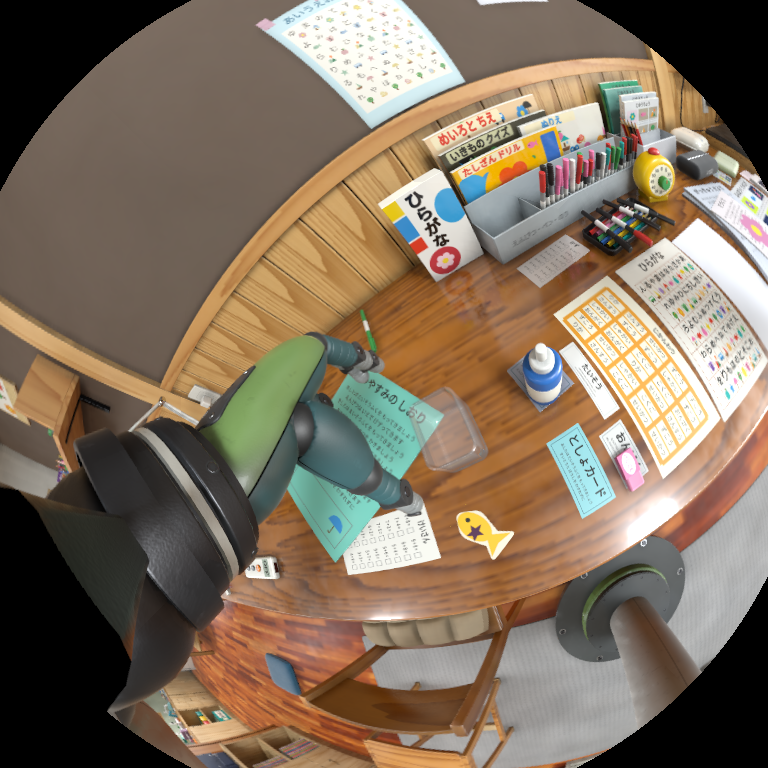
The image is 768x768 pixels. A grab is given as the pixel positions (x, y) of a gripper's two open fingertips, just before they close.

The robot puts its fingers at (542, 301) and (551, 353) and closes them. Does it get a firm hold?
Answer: No

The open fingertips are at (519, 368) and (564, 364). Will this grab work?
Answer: Yes

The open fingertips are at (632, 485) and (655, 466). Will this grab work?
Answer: No

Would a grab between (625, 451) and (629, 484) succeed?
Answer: No

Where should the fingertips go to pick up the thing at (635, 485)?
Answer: [[613, 480], [642, 459]]

